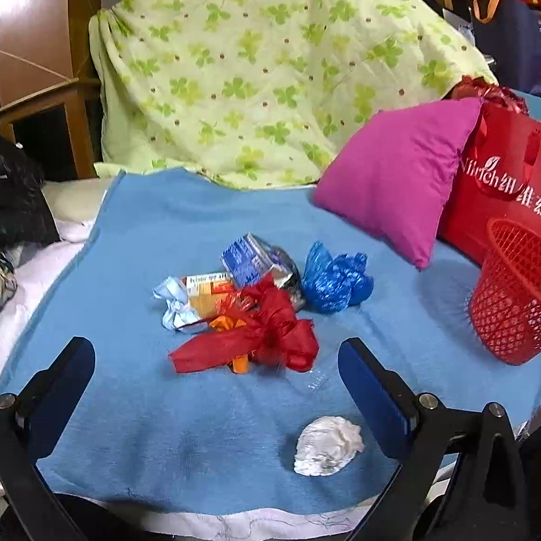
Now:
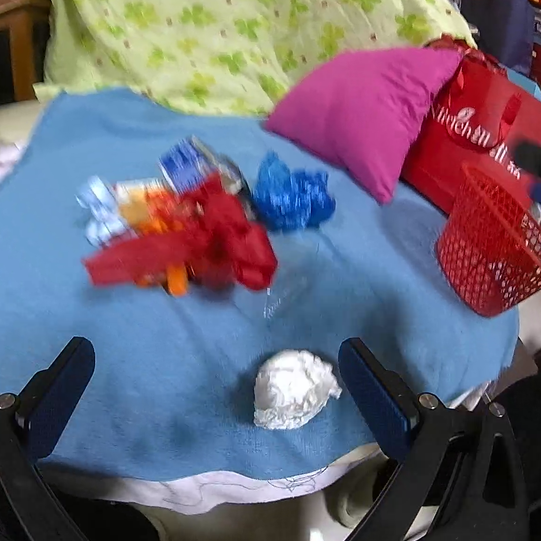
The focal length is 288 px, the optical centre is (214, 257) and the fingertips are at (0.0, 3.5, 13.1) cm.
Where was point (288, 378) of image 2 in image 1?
[324, 437]
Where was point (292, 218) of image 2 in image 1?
[335, 302]
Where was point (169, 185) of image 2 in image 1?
[231, 279]
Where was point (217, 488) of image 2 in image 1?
[264, 524]
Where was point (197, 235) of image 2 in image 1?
[255, 329]
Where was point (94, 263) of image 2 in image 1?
[177, 357]
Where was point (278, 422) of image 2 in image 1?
[313, 470]
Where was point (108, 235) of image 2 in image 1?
[181, 323]
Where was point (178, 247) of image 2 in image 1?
[240, 341]
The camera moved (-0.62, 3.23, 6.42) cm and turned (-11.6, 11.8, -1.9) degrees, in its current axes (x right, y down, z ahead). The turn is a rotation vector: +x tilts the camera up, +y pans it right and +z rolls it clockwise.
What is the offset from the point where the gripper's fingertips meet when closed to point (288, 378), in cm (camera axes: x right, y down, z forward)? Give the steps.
Match in image 1: (324, 437)
Lens distortion: too large to triangulate
Estimated depth ~ 18.2 cm
Right of the camera ~ 5.2 cm
Down from the camera ~ 8.4 cm
Offset = (right, down, depth) - fingertips = (5.2, 8.4, 18.2) - (0.0, 3.5, 13.1) = (5.2, 4.9, 5.1) cm
Between the fingers? no
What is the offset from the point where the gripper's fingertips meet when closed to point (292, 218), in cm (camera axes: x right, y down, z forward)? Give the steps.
Match in image 1: (335, 302)
Lens distortion: too large to triangulate
Estimated depth ~ 31.5 cm
Right of the camera ~ 8.8 cm
Down from the camera ~ -4.4 cm
Offset = (right, down, depth) - fingertips = (8.8, -4.4, 31.5) - (0.0, 3.5, 13.1) = (8.8, -7.9, 18.4) cm
Between the fingers? no
